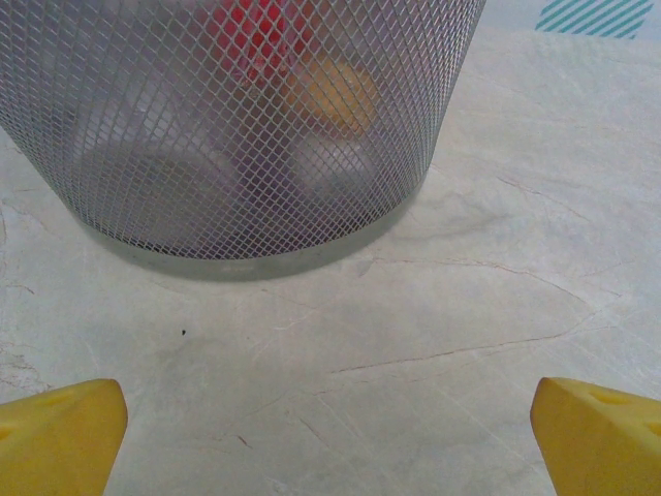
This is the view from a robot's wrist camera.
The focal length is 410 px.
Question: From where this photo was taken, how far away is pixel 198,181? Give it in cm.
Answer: Close to 13.3 cm.

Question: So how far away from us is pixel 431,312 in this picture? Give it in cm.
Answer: Pixel 431,312 sits about 17.5 cm away.

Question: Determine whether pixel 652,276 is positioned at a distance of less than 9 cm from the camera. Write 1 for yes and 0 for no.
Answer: 0

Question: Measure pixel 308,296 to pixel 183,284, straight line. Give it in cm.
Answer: About 5.6 cm apart.

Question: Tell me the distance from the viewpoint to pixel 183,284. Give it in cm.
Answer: It's 18.1 cm away.

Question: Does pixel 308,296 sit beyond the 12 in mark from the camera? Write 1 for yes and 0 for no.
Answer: 0

